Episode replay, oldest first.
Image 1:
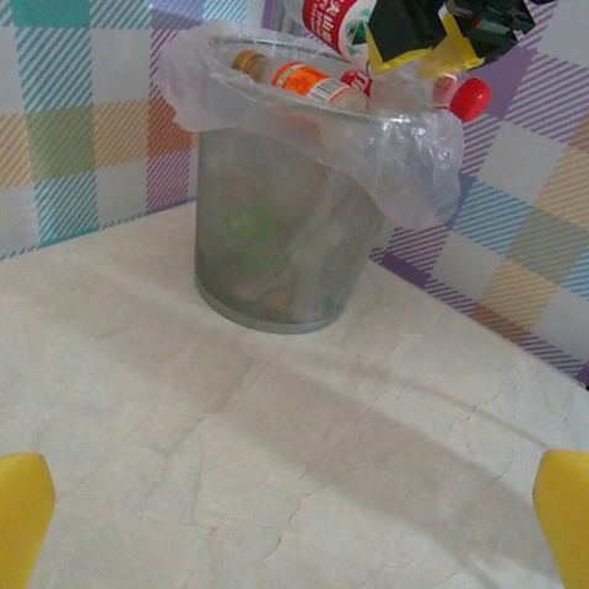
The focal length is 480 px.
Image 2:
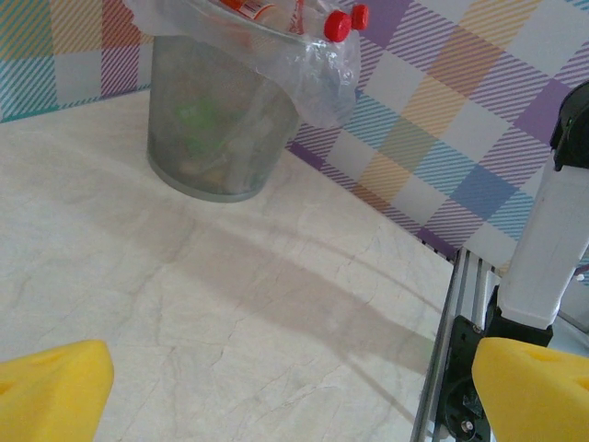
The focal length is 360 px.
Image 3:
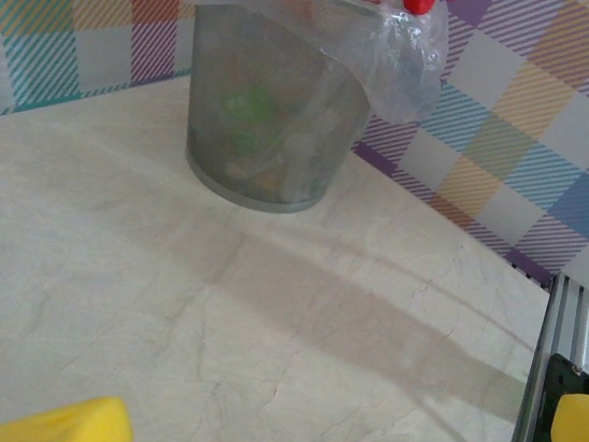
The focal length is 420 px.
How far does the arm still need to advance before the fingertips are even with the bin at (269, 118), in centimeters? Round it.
42 cm

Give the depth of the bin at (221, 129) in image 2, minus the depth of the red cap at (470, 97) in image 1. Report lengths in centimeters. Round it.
10 cm

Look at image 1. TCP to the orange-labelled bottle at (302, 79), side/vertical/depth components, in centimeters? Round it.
right 1 cm, up 6 cm, forward 42 cm

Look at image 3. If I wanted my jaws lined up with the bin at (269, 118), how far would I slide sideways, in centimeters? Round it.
left 8 cm

